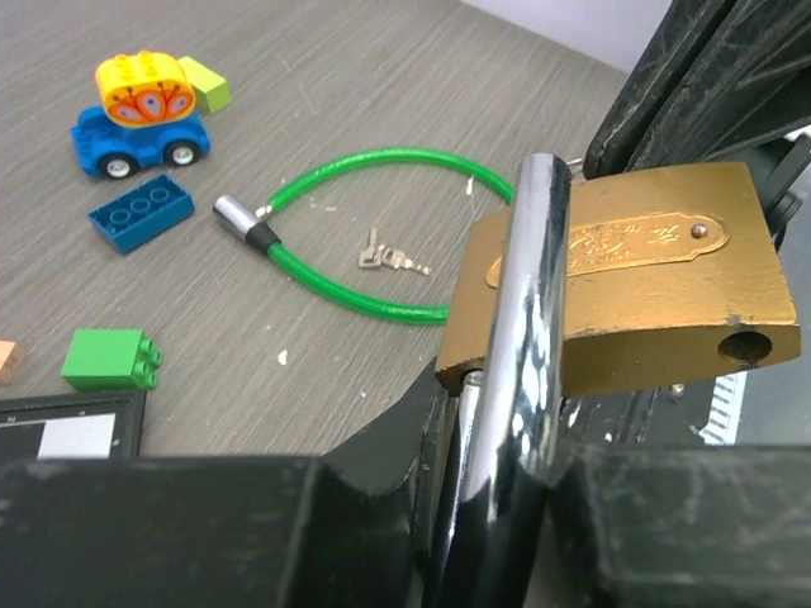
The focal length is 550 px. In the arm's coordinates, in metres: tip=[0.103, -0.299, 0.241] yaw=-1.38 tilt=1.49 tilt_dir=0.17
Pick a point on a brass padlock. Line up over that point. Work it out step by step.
Brass padlock: at (679, 304)
Where the gripper would land: (468, 372)
Gap right in the picture ≈ 0.027 m
Gap up in the picture ≈ -0.017 m (measured parallel to the ground, though from here the point appears above the landing spot)
Picture right, in the arm's axes = (cos(yaw), sin(yaw)) = (cos(-1.38), sin(-1.38)) = (0.190, -0.982)
Picture up, in the arm's axes = (-sin(yaw), cos(yaw)) = (0.982, 0.190)
Move = gap right * picture right + gap up * picture up = 0.027 * (0.190, -0.982) + (-0.017) * (0.982, 0.190) = (-0.012, -0.030) m
Target = tip + move = (0.103, -0.299) + (-0.012, -0.030) = (0.091, -0.329) m
Length of the move = sqrt((-0.012)^2 + (-0.030)^2) = 0.032 m
Lined up already (within 0.02 m)? 0.032 >= 0.02, so no
